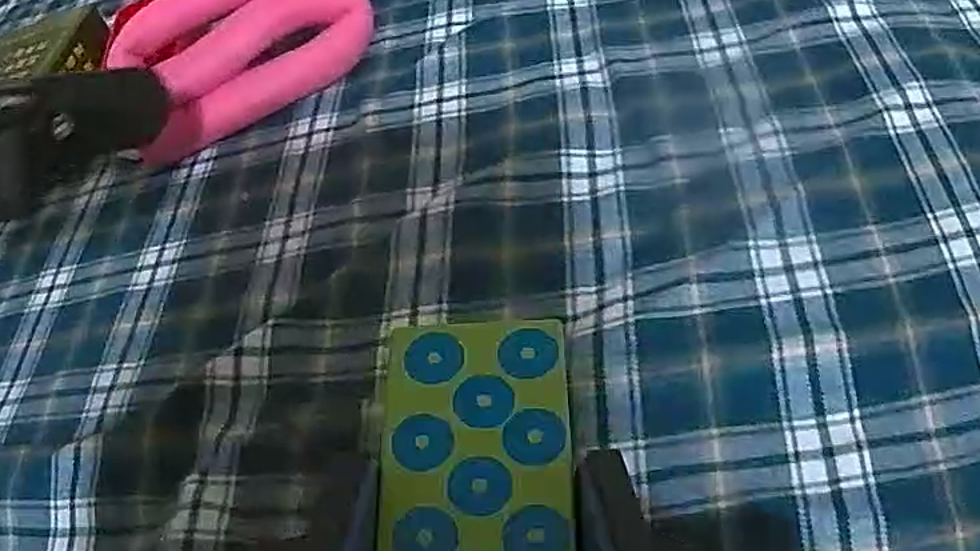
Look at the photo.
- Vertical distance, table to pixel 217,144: 0 centimetres
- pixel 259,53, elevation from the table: 2 centimetres
